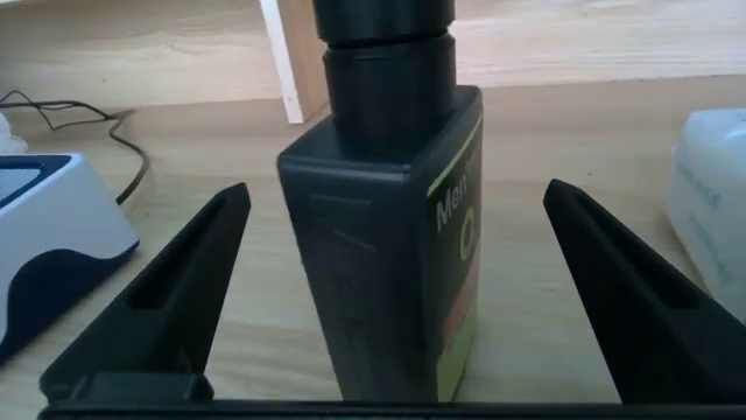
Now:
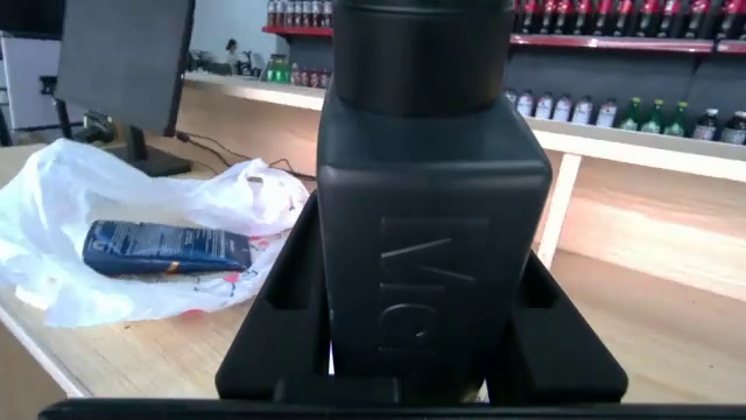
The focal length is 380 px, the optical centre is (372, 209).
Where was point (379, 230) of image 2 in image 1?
on the gripper
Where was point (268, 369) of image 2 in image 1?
on the gripper
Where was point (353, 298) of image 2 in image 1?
on the gripper
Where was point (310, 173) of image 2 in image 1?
[73, 103]
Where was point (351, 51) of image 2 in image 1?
on the gripper
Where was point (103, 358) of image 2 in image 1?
out of view
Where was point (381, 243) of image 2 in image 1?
on the gripper
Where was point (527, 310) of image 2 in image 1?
on the gripper
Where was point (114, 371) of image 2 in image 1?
out of view
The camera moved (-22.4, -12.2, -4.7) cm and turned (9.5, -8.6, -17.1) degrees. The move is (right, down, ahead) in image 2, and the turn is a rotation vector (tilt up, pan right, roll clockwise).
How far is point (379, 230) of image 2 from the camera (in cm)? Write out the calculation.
In image 1: it moves with the camera, so can't triangulate
Depth ≈ 6.1 cm
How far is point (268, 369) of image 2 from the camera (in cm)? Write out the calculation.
In image 1: it moves with the camera, so can't triangulate
Depth ≈ 6.7 cm
